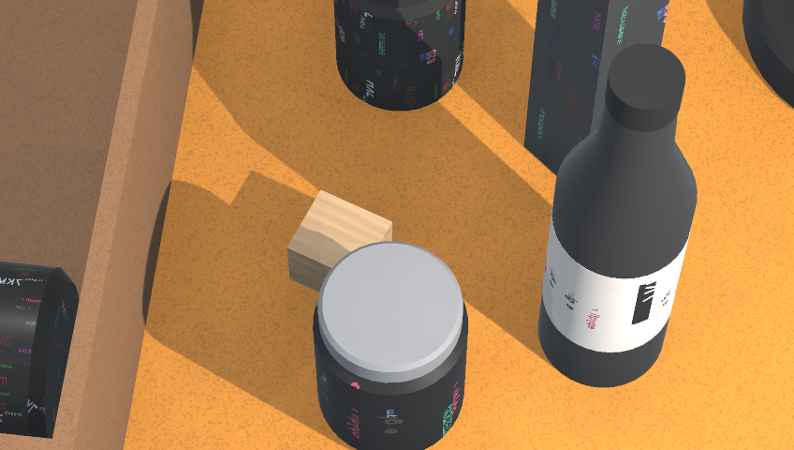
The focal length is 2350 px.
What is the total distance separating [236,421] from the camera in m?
1.09

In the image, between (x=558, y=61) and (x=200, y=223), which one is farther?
(x=200, y=223)

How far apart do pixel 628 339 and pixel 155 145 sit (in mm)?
236

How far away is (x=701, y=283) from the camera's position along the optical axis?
3.690 ft

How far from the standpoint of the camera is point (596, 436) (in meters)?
1.09

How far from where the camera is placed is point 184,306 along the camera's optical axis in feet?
3.67

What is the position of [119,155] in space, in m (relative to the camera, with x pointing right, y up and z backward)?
(-0.121, 0.030, -1.020)

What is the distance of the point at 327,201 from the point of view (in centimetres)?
110.8

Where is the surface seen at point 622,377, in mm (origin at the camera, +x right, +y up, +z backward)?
(105, -71, -1092)

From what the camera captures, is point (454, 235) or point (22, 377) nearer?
point (22, 377)

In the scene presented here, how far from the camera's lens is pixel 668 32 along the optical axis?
1190 mm

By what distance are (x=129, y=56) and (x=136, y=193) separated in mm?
61

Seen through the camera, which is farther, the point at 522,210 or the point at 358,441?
the point at 522,210

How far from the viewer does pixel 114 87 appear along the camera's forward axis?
1.17 metres

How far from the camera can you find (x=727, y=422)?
109.1cm

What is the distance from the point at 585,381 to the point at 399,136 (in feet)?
0.52

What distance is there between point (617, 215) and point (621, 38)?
10.5 cm

